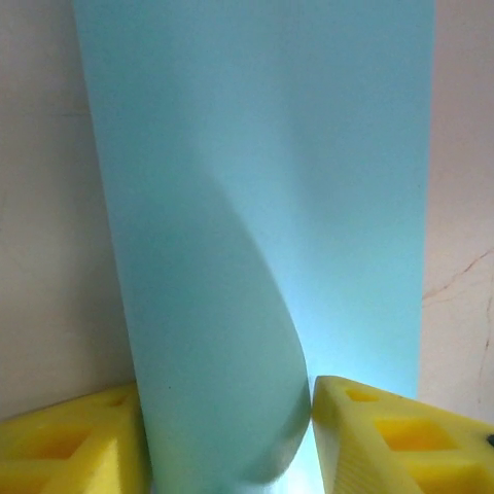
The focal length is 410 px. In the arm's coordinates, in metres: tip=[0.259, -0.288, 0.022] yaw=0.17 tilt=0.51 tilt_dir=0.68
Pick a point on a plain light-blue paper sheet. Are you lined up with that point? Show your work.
Plain light-blue paper sheet: at (261, 126)
Going straight down, the gripper lands at: (231, 397)
Error right in the picture ≈ 0.006 m
Error up in the picture ≈ 0.061 m
Picture right, in the arm's axes = (cos(yaw), sin(yaw)) = (cos(0.17), sin(0.17)) = (0.986, 0.169)
Picture up, in the arm's axes = (-sin(yaw), cos(yaw)) = (-0.169, 0.986)
Move = error right * picture right + error up * picture up = 0.006 * (0.986, 0.169) + 0.061 * (-0.169, 0.986) = (-0.004, 0.061) m
New position = tip + move = (0.259, -0.288) + (-0.004, 0.061) = (0.255, -0.227) m
Distance to move = sqrt((-0.004)^2 + 0.061^2) = 0.061 m
Lined up (within 0.02 m)? 0.061 >= 0.02, so no
